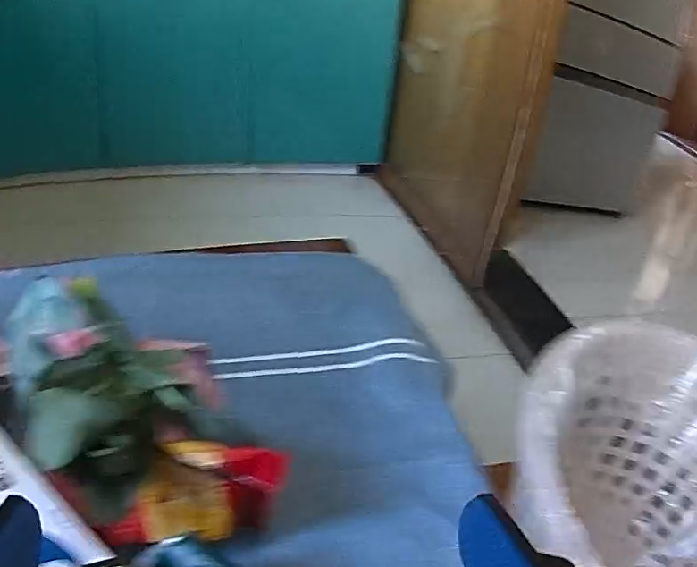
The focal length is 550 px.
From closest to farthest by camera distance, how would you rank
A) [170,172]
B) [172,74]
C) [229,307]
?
1. [229,307]
2. [172,74]
3. [170,172]

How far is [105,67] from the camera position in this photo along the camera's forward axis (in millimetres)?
1327

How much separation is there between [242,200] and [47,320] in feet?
4.294

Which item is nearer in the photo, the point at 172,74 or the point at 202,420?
the point at 202,420

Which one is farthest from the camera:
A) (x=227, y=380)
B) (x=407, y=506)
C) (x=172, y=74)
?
(x=172, y=74)

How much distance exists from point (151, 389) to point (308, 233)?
48.75 inches

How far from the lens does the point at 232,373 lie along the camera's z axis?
0.317m

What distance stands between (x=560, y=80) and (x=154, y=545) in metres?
1.750

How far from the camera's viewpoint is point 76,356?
0.651 ft

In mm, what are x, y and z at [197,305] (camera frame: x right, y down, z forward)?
(-102, 14, 361)

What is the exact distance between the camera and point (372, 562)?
22.7 cm

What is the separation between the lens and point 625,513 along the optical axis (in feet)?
1.295

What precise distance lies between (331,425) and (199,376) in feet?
0.298

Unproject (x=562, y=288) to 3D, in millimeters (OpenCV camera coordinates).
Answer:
(599, 0, 1451)

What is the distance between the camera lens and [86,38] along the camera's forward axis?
1.259m

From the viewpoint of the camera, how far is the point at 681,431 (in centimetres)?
36.7

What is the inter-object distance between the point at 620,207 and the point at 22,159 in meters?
2.097

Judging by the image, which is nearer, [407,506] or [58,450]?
[58,450]

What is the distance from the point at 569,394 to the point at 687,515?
0.713ft

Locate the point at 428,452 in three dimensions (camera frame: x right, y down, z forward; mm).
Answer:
(45, 89, 285)

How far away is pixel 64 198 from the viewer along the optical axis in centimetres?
139.0

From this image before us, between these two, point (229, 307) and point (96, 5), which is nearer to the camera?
point (229, 307)

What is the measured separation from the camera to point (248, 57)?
1.448 m
